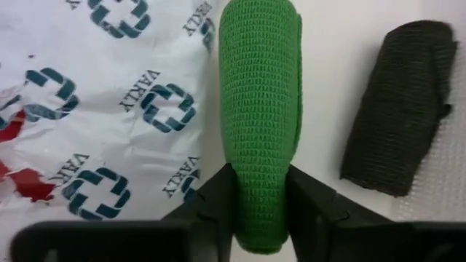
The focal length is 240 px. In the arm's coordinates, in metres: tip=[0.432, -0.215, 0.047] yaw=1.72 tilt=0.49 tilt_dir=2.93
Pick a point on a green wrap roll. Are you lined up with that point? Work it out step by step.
Green wrap roll: pixel (261, 109)
Going straight down, the gripper lands at: (256, 172)
Error right in the image: about -0.003 m
Error up in the image: about 0.026 m
Image right, in the arm's axes = (cos(yaw), sin(yaw)) = (cos(1.72), sin(1.72)) = (-0.149, 0.989)
Image up, in the arm's axes = (-sin(yaw), cos(yaw)) = (-0.989, -0.149)
Move = error right * image right + error up * image up = -0.003 * (-0.149, 0.989) + 0.026 * (-0.989, -0.149) = (-0.025, -0.007) m
Target = tip + move = (0.432, -0.215) + (-0.025, -0.007) = (0.407, -0.222) m
Distance to move = sqrt((-0.025)^2 + (-0.007)^2) = 0.026 m
Lined up (within 0.02 m)? 0.026 >= 0.02, so no
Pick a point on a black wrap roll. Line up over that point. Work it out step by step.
Black wrap roll: pixel (396, 109)
Going straight down, the gripper lands at: (256, 172)
Error right in the image: about 0.090 m
Error up in the image: about 0.035 m
Image right, in the arm's axes = (cos(yaw), sin(yaw)) = (cos(1.72), sin(1.72)) = (-0.149, 0.989)
Image up, in the arm's axes = (-sin(yaw), cos(yaw)) = (-0.989, -0.149)
Move = error right * image right + error up * image up = 0.090 * (-0.149, 0.989) + 0.035 * (-0.989, -0.149) = (-0.048, 0.084) m
Target = tip + move = (0.432, -0.215) + (-0.048, 0.084) = (0.384, -0.131) m
Distance to move = sqrt((-0.048)^2 + 0.084^2) = 0.097 m
Lined up before moving (within 0.02 m)? 0.097 >= 0.02, so no
